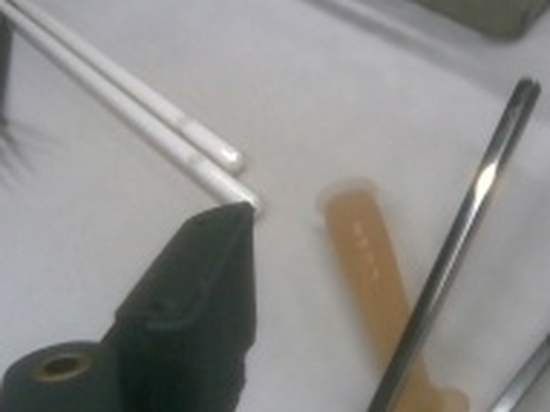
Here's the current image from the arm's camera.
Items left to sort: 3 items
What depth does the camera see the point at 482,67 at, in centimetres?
24.1 cm
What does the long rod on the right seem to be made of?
Polished metal
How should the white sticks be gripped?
Gently, across their thin width
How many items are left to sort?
There are 3 items left to sort.
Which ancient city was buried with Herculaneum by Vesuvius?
Pompeii
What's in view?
Two white sticks, a tan handle-like object, two shiny rods, part of a greenish object and a dark gripper are in view.
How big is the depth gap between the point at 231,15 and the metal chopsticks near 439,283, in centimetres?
9.8 cm
